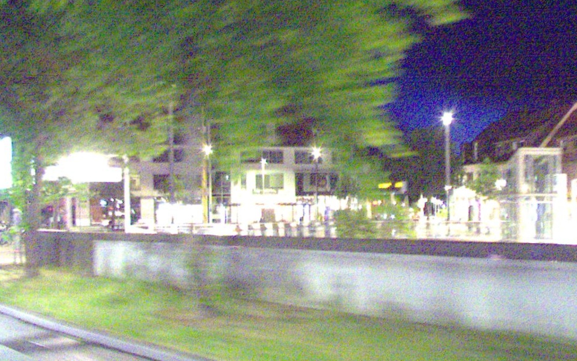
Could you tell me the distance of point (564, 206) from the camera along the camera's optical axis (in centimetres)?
3381

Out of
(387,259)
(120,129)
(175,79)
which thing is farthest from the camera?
(120,129)

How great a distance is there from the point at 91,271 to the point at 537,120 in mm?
54099

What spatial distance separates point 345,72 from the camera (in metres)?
7.64

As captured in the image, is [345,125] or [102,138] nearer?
[345,125]

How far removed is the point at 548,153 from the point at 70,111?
25353 millimetres

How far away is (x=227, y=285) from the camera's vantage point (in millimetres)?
10224

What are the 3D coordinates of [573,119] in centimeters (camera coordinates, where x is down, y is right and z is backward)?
(-521, 2527, -5186)

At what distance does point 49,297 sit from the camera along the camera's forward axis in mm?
9634

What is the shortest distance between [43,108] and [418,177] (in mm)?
43519

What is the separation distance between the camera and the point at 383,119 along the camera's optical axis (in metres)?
7.92

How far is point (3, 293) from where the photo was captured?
10743mm

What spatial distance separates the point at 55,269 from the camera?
45.0 feet

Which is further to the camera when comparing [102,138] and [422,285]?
[102,138]

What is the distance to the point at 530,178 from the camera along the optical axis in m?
30.2

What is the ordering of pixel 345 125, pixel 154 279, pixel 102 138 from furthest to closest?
pixel 102 138 → pixel 154 279 → pixel 345 125

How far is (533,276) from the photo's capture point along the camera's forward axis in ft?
21.0

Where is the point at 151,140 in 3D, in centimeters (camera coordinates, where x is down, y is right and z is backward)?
(-94, -341, -1546)

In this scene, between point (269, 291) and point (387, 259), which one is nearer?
point (387, 259)

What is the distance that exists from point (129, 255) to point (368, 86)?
7163 mm

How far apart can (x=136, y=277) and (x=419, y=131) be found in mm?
48577

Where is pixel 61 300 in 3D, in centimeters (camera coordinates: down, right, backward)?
(184, -355, -966)

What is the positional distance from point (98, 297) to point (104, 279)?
1.92 meters
